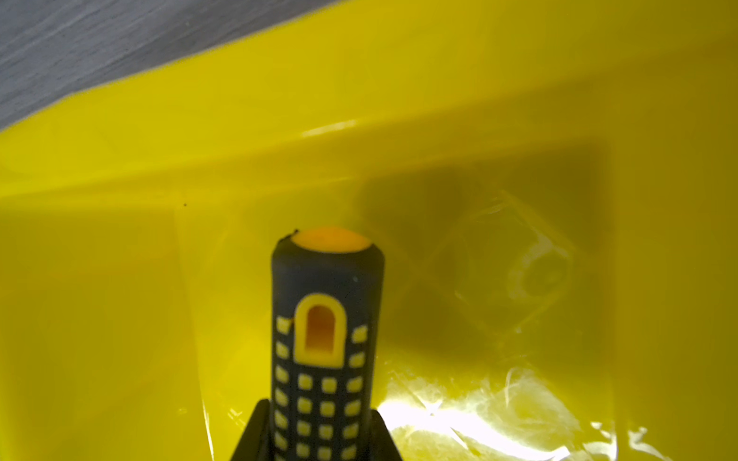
delta depth the spot at pixel (127, 331) vs the bin at pixel (239, 81)? Roughly is fine. about 53 millimetres
Check whether the distance from the camera to the spot at pixel (472, 419) is below 200 millimetres. Reply YES or NO. YES
Estimate the camera's range to the spot at pixel (225, 336). Roughly is fine. about 137 millimetres
What is the depth value of the spot at pixel (269, 449)? Roughly is fine. about 67 millimetres
